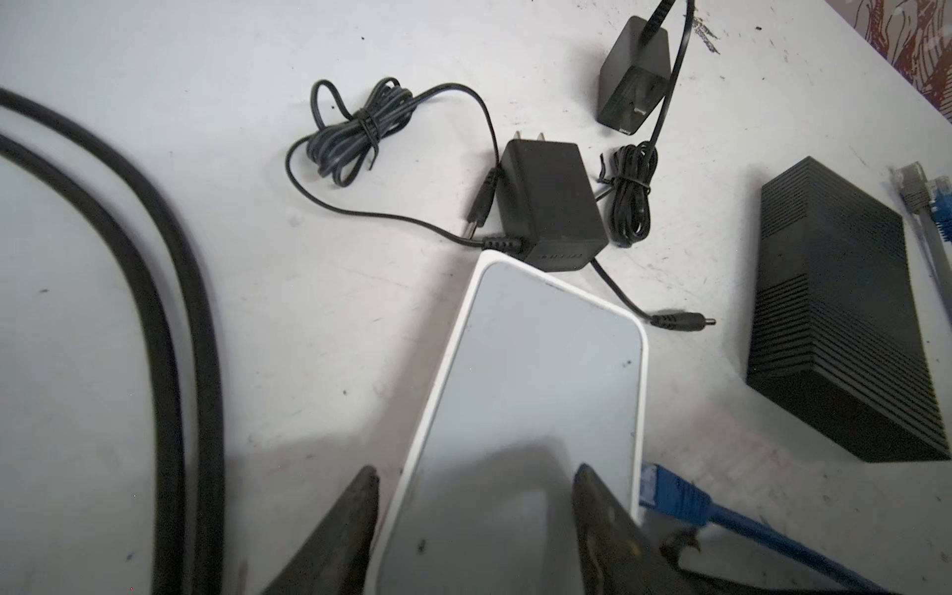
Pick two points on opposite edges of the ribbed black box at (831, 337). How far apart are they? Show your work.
True span ~ 14.9 cm
Edge pixels: (795, 164), (857, 457)
Span in pixels = sqrt((857 - 795)**2 + (457 - 164)**2) = 299 px
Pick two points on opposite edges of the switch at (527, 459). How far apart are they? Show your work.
True span ~ 7.0 cm
Edge pixels: (420, 420), (639, 500)
Span in pixels = sqrt((639 - 420)**2 + (500 - 420)**2) = 233 px
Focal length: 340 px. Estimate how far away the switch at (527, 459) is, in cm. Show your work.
Distance from the camera = focal length * true span / span in pixels = 340 * 7.0 / 233 = 10.2 cm
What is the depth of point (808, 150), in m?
0.256
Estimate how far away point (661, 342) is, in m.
0.152
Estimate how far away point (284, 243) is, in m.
0.126
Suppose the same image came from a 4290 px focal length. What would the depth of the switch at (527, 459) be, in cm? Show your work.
Distance from the camera = focal length * true span / span in pixels = 4290 * 7.0 / 233 = 128.9 cm
